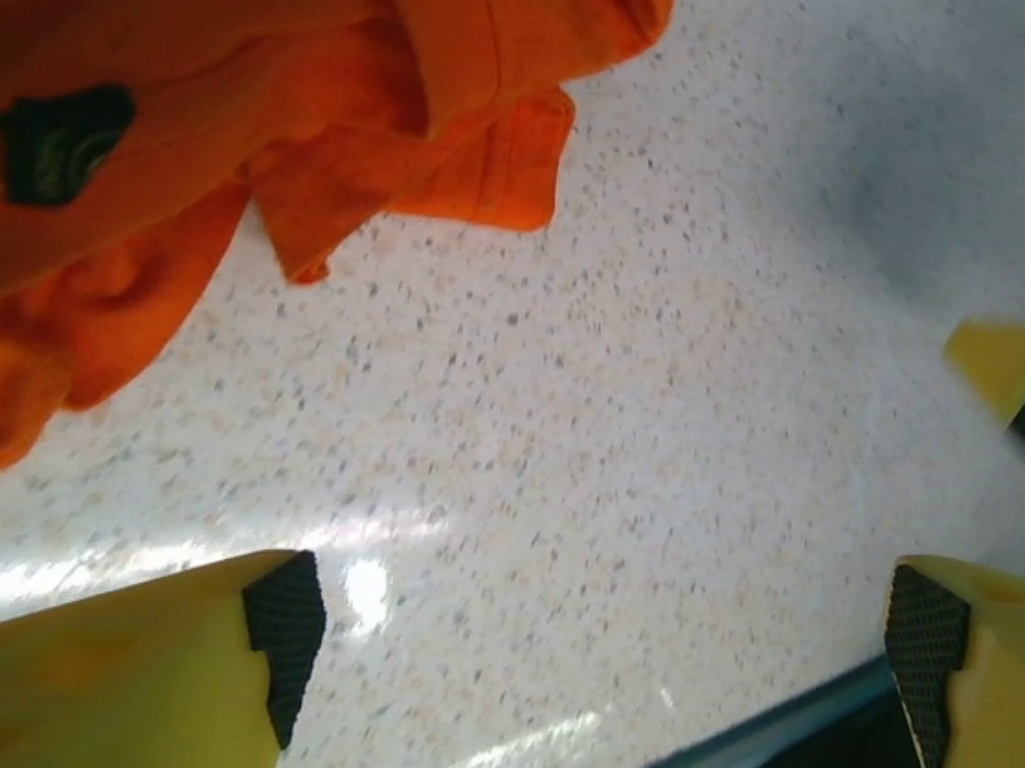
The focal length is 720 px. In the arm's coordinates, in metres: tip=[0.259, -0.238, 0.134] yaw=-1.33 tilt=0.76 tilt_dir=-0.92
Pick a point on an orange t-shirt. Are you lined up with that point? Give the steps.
Orange t-shirt: at (278, 70)
Going straight down, the gripper lands at: (292, 391)
Gap right in the image ≈ -0.010 m
Gap up in the image ≈ 0.072 m
Image right, in the arm's axes = (cos(yaw), sin(yaw)) = (cos(-1.33), sin(-1.33)) = (0.238, -0.971)
Image up, in the arm's axes = (-sin(yaw), cos(yaw)) = (0.971, 0.238)
Move = gap right × image right + gap up × image up = -0.010 × (0.238, -0.971) + 0.072 × (0.971, 0.238) = (0.068, 0.027) m
New position = tip + move = (0.259, -0.238) + (0.068, 0.027) = (0.327, -0.211) m
Distance to move = √(0.068² + 0.027²) = 0.073 m
Lined up (within 0.02 m)? 0.073 ≥ 0.02, so no
